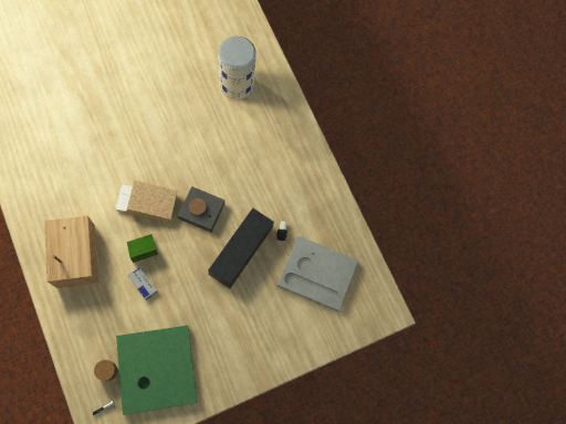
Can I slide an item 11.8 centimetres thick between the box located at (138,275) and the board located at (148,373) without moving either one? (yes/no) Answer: No
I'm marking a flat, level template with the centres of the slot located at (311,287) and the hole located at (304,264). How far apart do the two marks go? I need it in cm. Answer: 4.2 centimetres
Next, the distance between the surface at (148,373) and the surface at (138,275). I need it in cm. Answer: 16.6 centimetres
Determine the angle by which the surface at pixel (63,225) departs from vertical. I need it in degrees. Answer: 90 deg
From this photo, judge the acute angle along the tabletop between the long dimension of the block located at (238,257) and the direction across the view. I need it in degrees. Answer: 57 deg
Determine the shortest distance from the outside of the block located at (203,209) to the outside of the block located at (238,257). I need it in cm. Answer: 4.0 centimetres
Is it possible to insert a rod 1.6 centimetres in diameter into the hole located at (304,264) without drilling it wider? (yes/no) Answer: Yes
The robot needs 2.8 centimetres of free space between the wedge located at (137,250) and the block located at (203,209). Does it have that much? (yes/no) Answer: Yes
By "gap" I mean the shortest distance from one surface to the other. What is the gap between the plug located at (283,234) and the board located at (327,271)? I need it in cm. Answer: 1.7 centimetres
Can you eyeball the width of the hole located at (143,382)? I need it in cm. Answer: 2.0 centimetres
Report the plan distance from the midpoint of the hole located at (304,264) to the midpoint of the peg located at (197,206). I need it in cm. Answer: 21.5 centimetres
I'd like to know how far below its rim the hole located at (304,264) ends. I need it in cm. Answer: 0.5 centimetres
